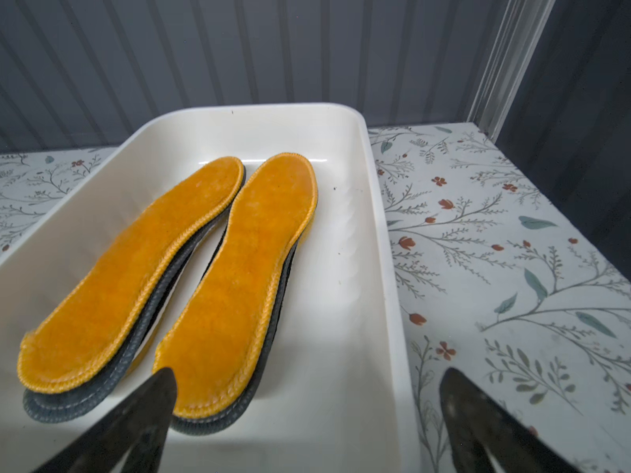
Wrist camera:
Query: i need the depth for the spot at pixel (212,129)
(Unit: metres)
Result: 0.321 m.
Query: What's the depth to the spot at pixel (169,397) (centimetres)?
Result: 9.2 cm.
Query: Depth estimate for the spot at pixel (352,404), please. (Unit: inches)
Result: 6.7 in.
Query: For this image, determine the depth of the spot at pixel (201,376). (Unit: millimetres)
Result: 145 mm.
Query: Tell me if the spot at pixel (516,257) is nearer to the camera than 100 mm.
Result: No.
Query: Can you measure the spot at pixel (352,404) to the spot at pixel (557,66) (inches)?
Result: 15.4 in.
